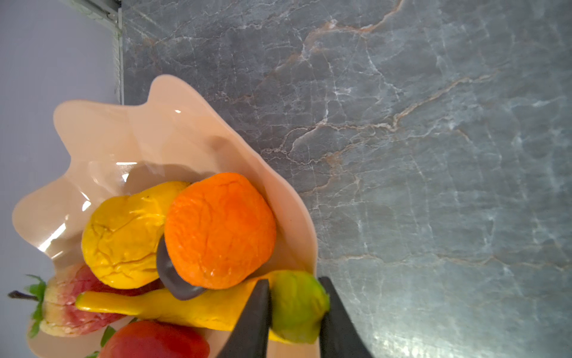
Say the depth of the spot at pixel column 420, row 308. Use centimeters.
14.2 cm
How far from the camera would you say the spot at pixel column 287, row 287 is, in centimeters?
7.8 cm
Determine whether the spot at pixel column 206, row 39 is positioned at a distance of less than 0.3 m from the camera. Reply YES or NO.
YES
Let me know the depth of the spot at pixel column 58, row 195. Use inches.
6.6 in
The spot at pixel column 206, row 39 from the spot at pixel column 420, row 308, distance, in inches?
10.5 in
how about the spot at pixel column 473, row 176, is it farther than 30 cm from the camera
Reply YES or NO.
NO
